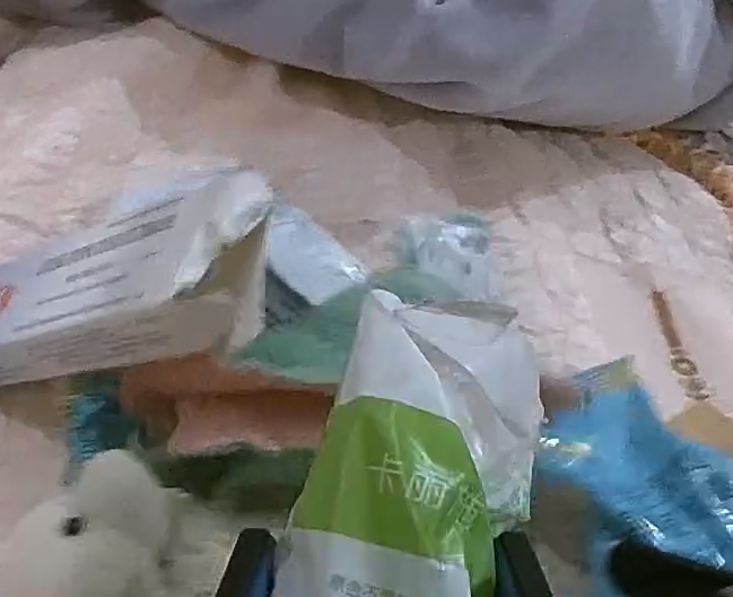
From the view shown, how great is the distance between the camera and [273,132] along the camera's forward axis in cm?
34.7

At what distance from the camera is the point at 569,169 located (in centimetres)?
37.6

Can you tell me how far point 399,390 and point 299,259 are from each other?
0.461 feet

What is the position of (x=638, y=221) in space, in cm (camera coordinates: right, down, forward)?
(14.8, -4.5, 35.9)

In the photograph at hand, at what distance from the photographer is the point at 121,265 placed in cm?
17.8

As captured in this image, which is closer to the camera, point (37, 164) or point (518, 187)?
point (37, 164)

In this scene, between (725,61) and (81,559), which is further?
(725,61)

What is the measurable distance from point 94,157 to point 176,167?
0.040 metres

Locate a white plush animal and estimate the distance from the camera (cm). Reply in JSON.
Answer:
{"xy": [98, 552], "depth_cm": 14.0}

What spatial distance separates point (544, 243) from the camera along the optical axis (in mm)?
336

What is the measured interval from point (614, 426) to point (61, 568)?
0.172 meters

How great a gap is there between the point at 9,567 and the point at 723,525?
203mm

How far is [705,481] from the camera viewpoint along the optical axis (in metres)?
0.201

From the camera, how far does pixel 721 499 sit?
19.6cm

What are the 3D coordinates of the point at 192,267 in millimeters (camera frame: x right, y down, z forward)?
(-42, -8, 164)

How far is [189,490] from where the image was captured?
169 millimetres

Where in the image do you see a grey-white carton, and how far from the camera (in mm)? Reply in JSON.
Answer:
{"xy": [122, 303], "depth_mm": 168}

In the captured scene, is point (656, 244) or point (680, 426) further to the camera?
point (656, 244)

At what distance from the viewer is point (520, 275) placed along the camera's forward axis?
319mm
